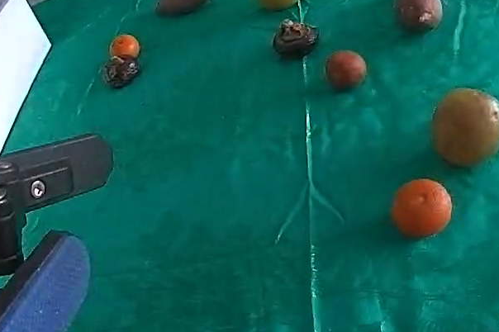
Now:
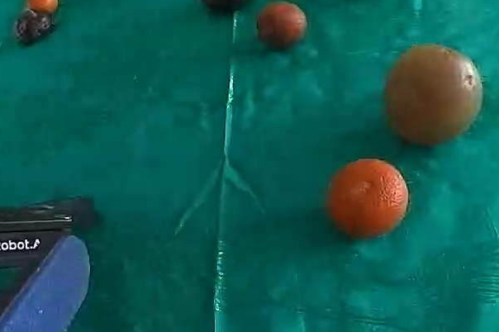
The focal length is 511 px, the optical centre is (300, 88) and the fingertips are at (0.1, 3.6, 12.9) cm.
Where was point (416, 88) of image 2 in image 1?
[456, 124]
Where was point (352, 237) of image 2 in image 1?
[411, 237]
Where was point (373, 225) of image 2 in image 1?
[427, 227]
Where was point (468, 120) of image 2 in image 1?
[497, 146]
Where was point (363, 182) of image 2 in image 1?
[418, 196]
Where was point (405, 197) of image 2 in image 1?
[450, 206]
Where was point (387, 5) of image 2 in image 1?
[431, 46]
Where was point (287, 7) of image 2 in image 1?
[350, 55]
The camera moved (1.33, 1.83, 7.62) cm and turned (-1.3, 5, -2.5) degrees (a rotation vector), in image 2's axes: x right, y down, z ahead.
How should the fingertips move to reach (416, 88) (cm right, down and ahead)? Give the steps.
Match in image 1: (456, 124)
Lens distortion: too large to triangulate
Depth ≈ 23.3 cm
Right of the camera = (x - centre x) × depth / focal length = (416 - 300) × 23.3 / 511 = 5.3 cm
Down from the camera = (y - centre y) × depth / focal length = (88 - 88) × 23.3 / 511 = 0.0 cm
Offset = (right, down, depth) - fingertips = (5.3, 0.0, 23.3) - (0.1, 3.6, 12.9) = (5.2, -3.6, 10.4) cm
Between the fingers? no
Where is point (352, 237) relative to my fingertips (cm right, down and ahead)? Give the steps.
Match in image 1: (411, 237)
Lens distortion: too large to triangulate
Depth ≈ 21.8 cm
Right of the camera ≈ 2.3 cm
Down from the camera ≈ 6.6 cm
Offset = (right, down, depth) - fingertips = (2.3, 6.6, 21.8) - (0.1, 3.6, 12.9) = (2.2, 3.0, 8.9) cm
Between the fingers? no
